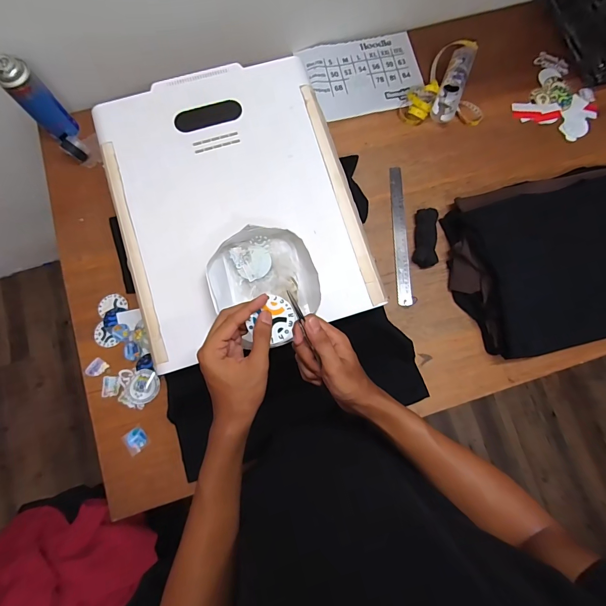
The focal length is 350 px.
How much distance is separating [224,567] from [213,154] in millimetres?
606

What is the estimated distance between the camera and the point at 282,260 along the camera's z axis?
576mm

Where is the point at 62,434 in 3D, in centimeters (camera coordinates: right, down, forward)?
(-105.4, 57.5, 151.7)

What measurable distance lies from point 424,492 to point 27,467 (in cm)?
169.7

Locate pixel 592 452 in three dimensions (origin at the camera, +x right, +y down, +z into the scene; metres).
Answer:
(1.243, 0.642, 1.486)

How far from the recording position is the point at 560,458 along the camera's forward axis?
1477mm

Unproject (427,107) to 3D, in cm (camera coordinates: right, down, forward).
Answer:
(28.9, -45.1, 79.9)

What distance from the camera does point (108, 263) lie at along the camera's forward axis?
0.758 meters

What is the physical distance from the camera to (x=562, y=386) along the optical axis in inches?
59.65

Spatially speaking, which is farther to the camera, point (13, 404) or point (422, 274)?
point (13, 404)

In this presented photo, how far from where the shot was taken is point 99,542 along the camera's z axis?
0.734m

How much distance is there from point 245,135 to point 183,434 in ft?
1.893

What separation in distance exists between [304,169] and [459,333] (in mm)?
471

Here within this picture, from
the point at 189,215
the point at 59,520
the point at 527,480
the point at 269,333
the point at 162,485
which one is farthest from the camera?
the point at 527,480

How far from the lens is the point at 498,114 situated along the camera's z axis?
0.844 meters

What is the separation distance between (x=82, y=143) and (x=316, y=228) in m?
0.615

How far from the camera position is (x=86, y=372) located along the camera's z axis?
696 millimetres

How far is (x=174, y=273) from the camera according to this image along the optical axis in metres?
0.590

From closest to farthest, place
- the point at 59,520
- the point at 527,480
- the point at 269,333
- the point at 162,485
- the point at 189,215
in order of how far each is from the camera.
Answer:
the point at 269,333 → the point at 189,215 → the point at 162,485 → the point at 59,520 → the point at 527,480

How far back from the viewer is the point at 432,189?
2.644ft

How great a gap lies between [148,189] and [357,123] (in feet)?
1.692

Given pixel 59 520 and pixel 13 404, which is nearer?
pixel 59 520

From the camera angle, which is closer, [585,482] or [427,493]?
[427,493]
